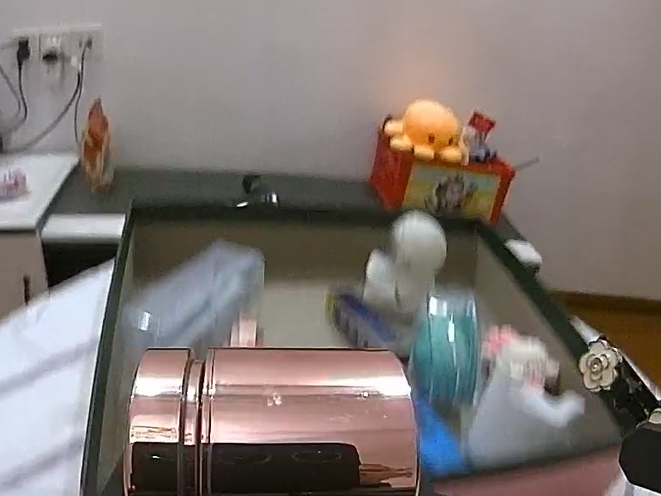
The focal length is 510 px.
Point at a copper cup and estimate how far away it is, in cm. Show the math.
Position in the image: (258, 455)
Endpoints: (124, 456), (417, 456)
Size in pixels = 417 - 124 = 293 px
Real size ≈ 5.6 cm
Distance from the camera = focal length × real size / size in pixels = 510 × 5.6 / 293 = 9.7 cm
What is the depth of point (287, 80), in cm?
120.1
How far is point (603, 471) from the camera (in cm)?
22.0
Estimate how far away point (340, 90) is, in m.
1.22
